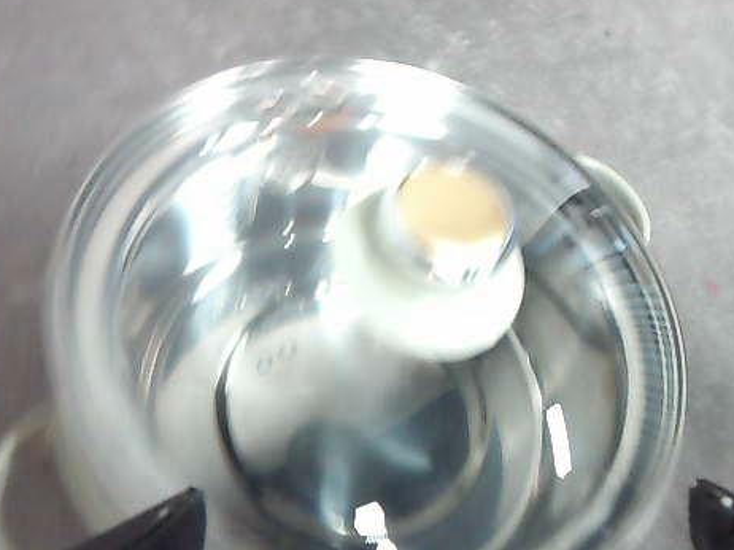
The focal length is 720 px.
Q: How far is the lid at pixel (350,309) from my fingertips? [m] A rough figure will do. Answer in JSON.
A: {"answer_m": 0.12}
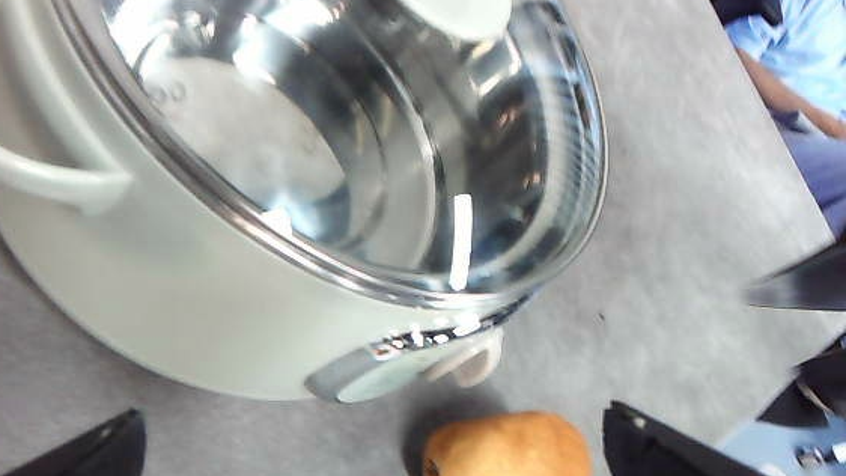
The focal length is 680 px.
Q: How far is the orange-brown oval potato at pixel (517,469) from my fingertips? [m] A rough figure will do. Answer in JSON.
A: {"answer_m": 0.23}
